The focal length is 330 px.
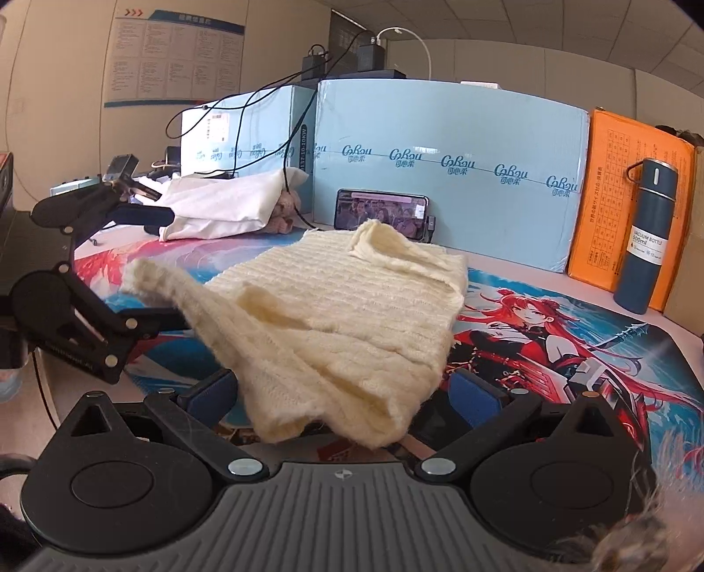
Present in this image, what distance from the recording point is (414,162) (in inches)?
19.41

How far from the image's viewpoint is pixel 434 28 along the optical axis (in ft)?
9.443

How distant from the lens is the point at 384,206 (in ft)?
1.735

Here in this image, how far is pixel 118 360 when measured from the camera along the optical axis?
139 mm

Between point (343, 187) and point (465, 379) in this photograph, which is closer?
point (465, 379)

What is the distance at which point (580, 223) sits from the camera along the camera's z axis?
409 mm

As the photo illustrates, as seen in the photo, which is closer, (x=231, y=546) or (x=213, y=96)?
(x=231, y=546)

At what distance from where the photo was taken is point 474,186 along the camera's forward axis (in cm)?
46.6

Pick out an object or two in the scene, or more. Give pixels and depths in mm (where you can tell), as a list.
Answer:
- cream cable-knit sweater (352, 299)
- teal vacuum bottle (647, 247)
- white cloth (220, 207): 466 mm
- phone (381, 211)
- printed anime mat (550, 335): 263 mm
- orange box (638, 176)

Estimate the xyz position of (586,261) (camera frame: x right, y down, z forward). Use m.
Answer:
(0.394, -0.052, 0.416)

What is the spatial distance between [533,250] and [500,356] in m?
0.318

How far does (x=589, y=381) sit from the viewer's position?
19.6cm

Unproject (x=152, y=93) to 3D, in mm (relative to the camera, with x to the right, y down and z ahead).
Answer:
(-1295, -1379, 1678)

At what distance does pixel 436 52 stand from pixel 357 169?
415.0 centimetres

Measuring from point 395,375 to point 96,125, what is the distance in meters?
2.318

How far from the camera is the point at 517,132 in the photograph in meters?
0.406

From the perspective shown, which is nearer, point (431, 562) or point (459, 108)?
point (431, 562)

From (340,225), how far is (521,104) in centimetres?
37.2
